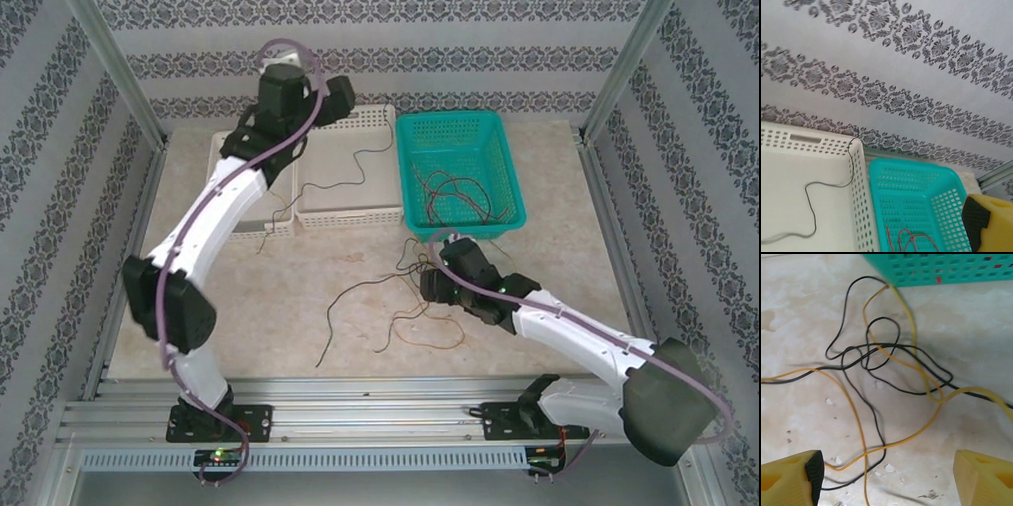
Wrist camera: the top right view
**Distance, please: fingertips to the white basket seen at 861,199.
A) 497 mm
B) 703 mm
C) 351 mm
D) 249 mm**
C)

